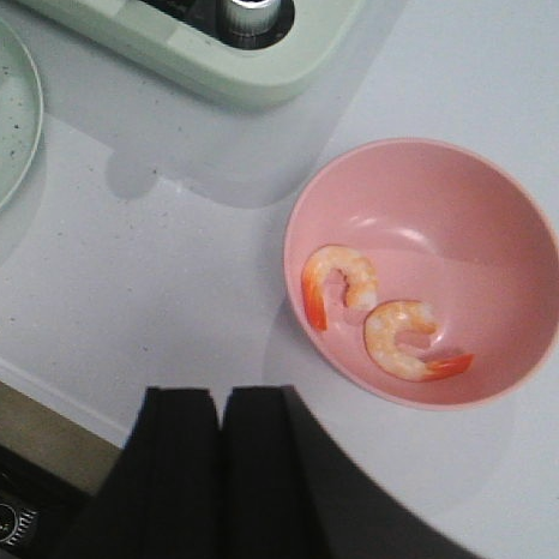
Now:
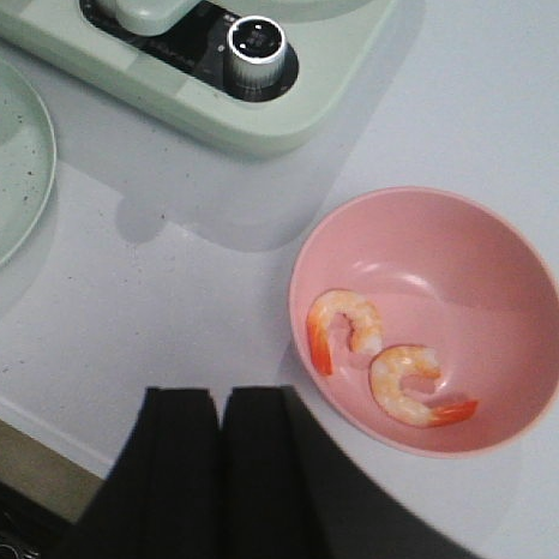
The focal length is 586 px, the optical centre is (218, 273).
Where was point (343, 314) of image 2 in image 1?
[338, 270]
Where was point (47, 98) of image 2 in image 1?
[33, 48]
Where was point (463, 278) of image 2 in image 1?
[460, 233]
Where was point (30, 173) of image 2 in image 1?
[17, 126]
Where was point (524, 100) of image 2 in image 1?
[526, 50]
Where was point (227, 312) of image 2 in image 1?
[221, 269]
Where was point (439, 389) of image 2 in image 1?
[434, 343]
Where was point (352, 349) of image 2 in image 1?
[347, 305]
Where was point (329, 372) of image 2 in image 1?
[323, 327]
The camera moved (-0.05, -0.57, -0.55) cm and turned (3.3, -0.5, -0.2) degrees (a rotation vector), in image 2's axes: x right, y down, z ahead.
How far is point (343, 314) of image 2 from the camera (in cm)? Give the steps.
In image 1: (338, 270)
Lens distortion: small
Corrected for the turn = (338, 270) rotated by (-3.3, 0.5, 0.2) degrees = (343, 304)
Disparity in y = 304 - 314 = -10 px
Pixels from centre = 304 - 273 = 31 px
Depth = (focal length × move down - pixels from centre × move ahead) / disparity = (586 × (-0.57) - 31 × (-0.55)) / (-10) = (-334.02 - (-17.05)) / (-10) = -316.97 / (-10) = 31.7 cm
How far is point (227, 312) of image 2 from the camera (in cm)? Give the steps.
In image 1: (221, 269)
Lens distortion: small
Corrected for the turn = (221, 269) rotated by (-3.3, 0.5, 0.2) degrees = (226, 303)
Disparity in y = 303 - 312 = -9 px, too small to triangulate
Depth by eye ≈ 33.5 cm
